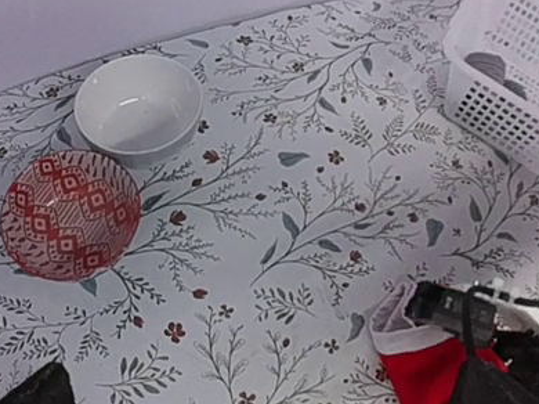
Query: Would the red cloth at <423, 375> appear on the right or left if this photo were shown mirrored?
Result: left
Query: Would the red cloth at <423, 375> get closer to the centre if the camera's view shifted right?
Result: yes
